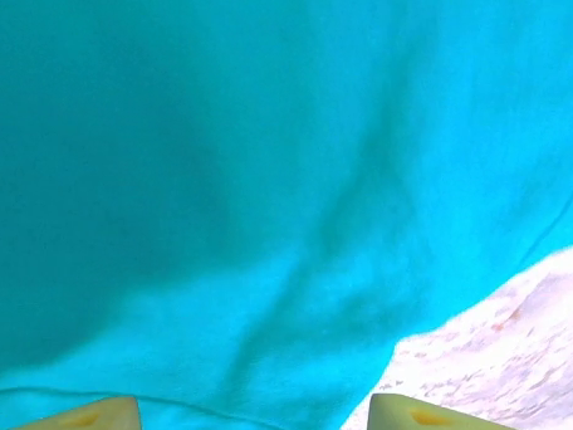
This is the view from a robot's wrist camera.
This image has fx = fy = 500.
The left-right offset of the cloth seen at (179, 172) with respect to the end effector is 0.7 in to the left.
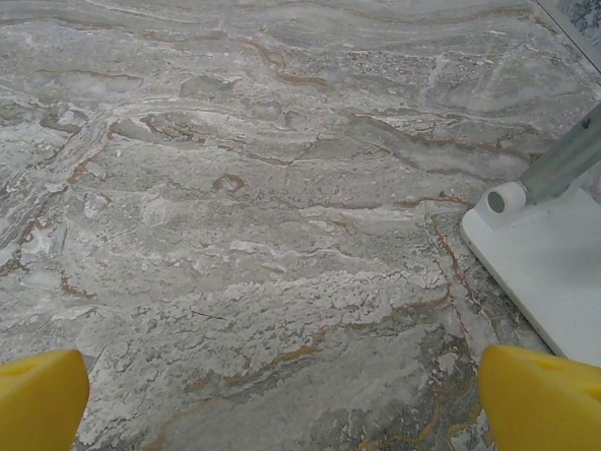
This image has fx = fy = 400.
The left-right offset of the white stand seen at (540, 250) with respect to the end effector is 4.3 in to the right.
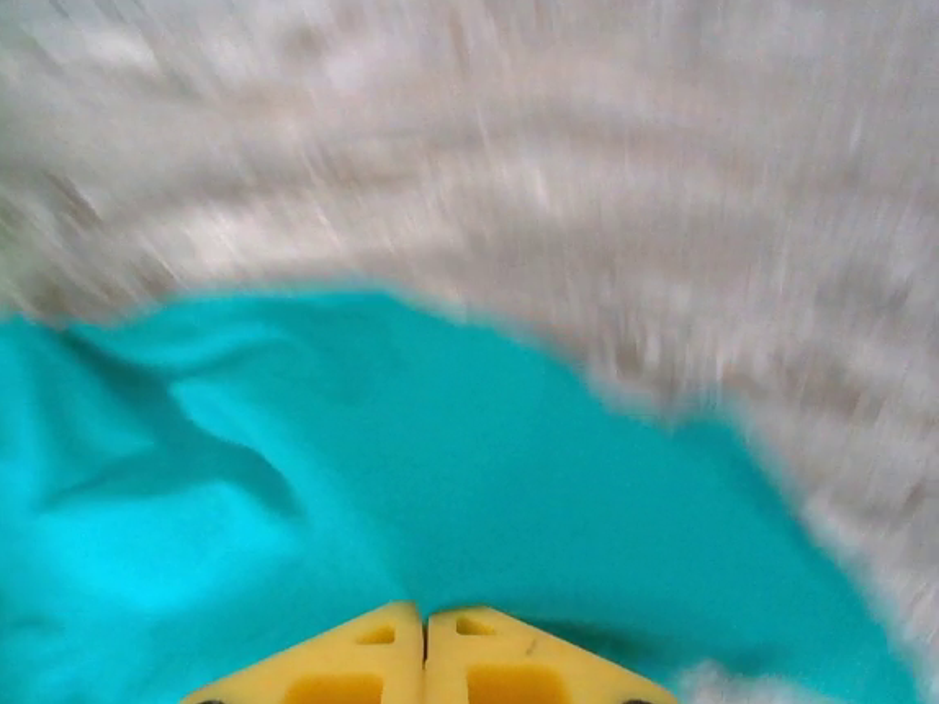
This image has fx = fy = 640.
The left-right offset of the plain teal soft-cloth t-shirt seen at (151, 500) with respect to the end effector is 4.3 in to the left.
